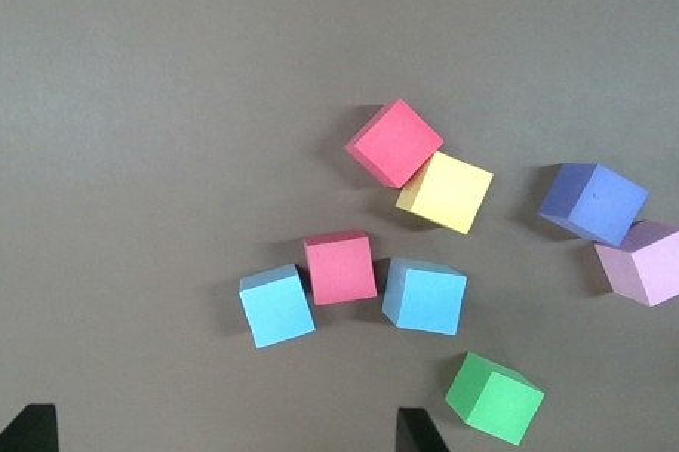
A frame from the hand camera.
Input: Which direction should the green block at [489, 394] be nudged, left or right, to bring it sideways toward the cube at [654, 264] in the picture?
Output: right
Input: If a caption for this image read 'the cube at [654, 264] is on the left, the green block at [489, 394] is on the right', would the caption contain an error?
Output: yes
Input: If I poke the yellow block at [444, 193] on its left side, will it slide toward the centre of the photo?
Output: no
